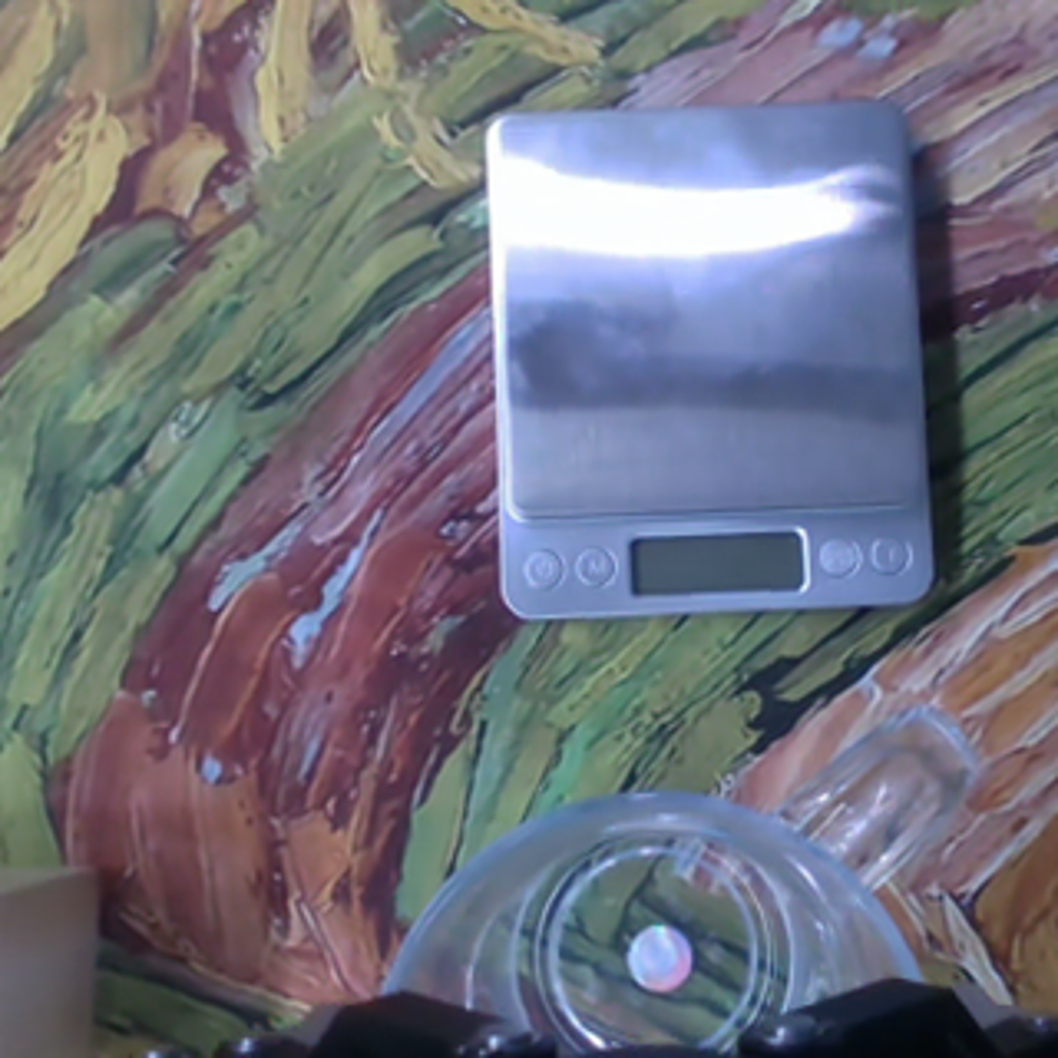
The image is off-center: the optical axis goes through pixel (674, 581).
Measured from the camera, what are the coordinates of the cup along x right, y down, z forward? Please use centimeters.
(-0.4, 8.6, 35.8)
